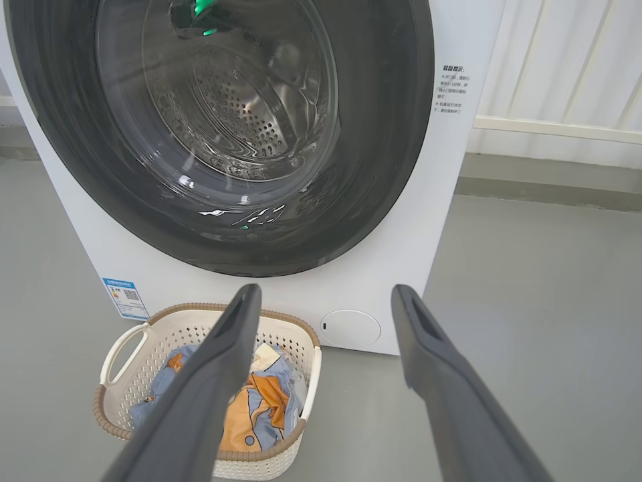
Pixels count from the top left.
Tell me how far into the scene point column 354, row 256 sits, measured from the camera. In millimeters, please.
Around 468 mm.
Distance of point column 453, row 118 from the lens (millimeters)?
It's about 345 mm away.
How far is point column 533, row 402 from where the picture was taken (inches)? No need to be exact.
About 21 in.
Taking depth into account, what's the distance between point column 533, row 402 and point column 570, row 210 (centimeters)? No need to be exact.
My estimate is 81 cm.
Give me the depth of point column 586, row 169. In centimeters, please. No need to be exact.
Depth: 120 cm.
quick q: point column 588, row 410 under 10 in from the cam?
No
